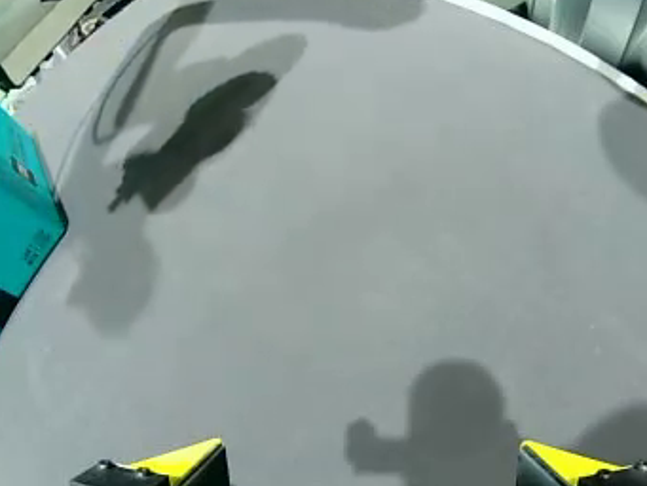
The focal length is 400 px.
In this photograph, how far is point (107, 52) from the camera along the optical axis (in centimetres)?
70.2

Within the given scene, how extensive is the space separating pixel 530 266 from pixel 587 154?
0.504ft

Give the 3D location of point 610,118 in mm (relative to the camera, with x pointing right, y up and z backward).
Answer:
(314, 158, -359)

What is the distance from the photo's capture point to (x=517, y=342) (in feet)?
0.928

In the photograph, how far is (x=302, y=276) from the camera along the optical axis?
0.352m

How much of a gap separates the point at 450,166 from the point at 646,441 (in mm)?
308

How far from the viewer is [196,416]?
319 millimetres

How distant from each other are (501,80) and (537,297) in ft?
0.873

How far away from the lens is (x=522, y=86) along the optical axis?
40.1 centimetres

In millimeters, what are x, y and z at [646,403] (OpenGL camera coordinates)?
(260, -123, -229)

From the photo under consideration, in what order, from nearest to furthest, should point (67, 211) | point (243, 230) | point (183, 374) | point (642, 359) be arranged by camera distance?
1. point (642, 359)
2. point (183, 374)
3. point (243, 230)
4. point (67, 211)

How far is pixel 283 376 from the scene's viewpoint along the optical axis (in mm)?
317

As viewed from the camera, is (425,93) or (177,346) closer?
(177,346)

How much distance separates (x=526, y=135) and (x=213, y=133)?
1.159 feet

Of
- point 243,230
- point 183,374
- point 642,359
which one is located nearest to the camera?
point 642,359

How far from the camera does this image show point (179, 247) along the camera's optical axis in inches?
15.82

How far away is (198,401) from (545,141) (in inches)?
16.51

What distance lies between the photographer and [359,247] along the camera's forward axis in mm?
352

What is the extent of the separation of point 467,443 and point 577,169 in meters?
0.282

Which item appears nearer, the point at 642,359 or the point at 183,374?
the point at 642,359

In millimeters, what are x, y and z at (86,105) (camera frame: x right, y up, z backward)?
(-438, 262, -612)

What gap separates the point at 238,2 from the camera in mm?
634

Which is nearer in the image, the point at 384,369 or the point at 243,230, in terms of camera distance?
the point at 384,369
